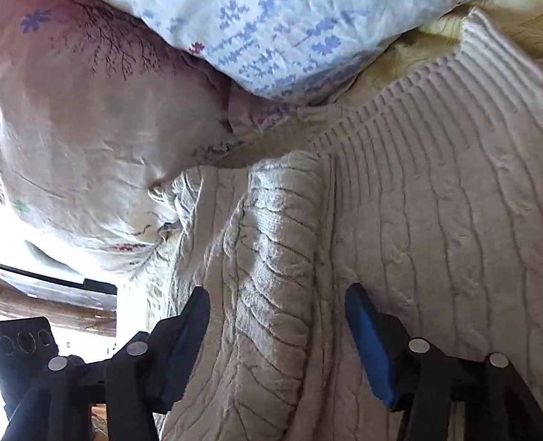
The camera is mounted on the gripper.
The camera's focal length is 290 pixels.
- Along the viewing direction, how far away is the sweater at (x=269, y=288), in centimetres? Use a full sentence.
- Along the camera's viewing axis, the sweater at (x=269, y=288) is 12.5 cm out.
- Farther one, the spot at (x=111, y=207) or the spot at (x=472, y=48)? Use a full sentence.
- Between the spot at (x=111, y=207) and the spot at (x=472, y=48), the one lying at greater depth is the spot at (x=111, y=207).
- Tell me the distance from the viewpoint to the spot at (x=370, y=183). [centimetres] Use a full sentence.
- The spot at (x=370, y=183) has a depth from the camera of 13.8 cm.
- What's the distance from my viewpoint to the spot at (x=253, y=128), in centimetres? Use a full sentence.
- The spot at (x=253, y=128) is at a depth of 23.3 cm.
- Find the distance between the spot at (x=394, y=83) and the camera. [centimetres] Use a full sentence.
- From the look of it, the spot at (x=394, y=83) is 13.6 cm from the camera.
- In this picture, how far from the camera is the spot at (x=127, y=155), in centimetres? Use a full sentence.
- The spot at (x=127, y=155) has a depth from the camera of 21.8 cm.
- Checking: how far is the sweater at (x=269, y=288) from the spot at (x=370, y=183), in centimetres? Use a full sentence.
- The Euclidean distance from the sweater at (x=269, y=288) to the spot at (x=370, y=183) measures 7.1 cm.
